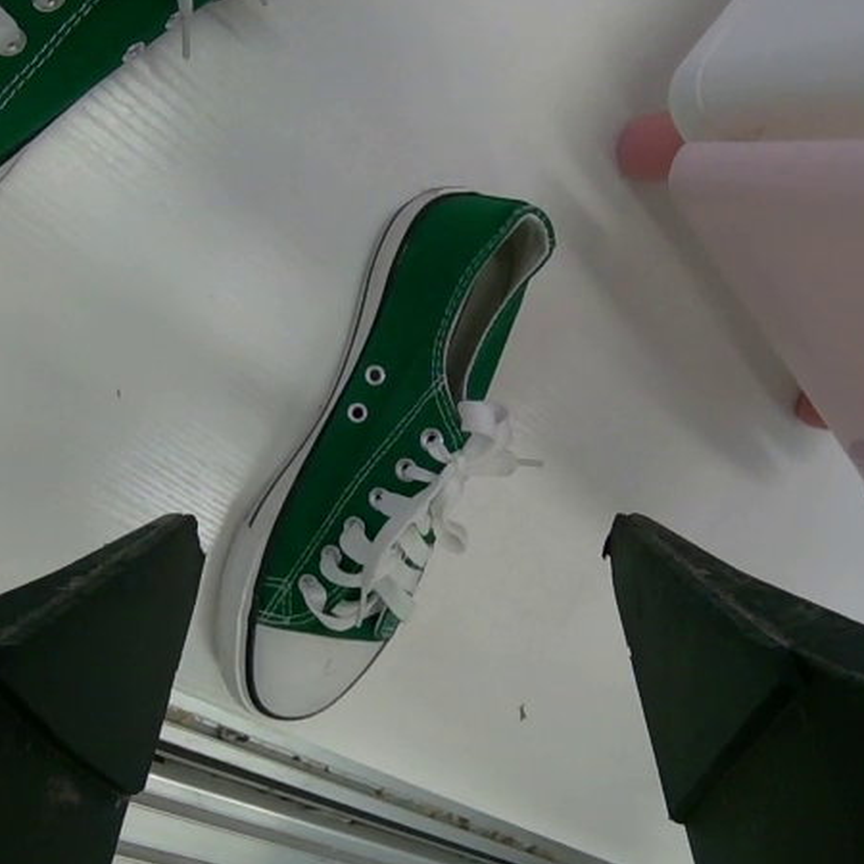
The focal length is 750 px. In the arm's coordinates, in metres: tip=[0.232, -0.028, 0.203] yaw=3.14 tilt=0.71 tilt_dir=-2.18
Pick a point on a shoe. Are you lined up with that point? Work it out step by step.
Shoe: at (323, 565)
Spot straight below the gripper: (213, 352)
Error right in the picture: about 0.028 m
Error up in the picture: about -0.084 m
Picture right, in the arm's axes = (cos(yaw), sin(yaw)) = (cos(3.14), sin(3.14)) = (-1.000, 0.002)
Picture up, in the arm's axes = (-sin(yaw), cos(yaw)) = (-0.002, -1.000)
Move = error right * picture right + error up * picture up = 0.028 * (-1.000, 0.002) + (-0.084) * (-0.002, -1.000) = (-0.028, 0.084) m
Target = tip + move = (0.232, -0.028) + (-0.028, 0.084) = (0.204, 0.056) m
Length of the move = sqrt((-0.028)^2 + 0.084^2) = 0.089 m
Lined up (within 0.02 m)? 0.089 >= 0.02, so no
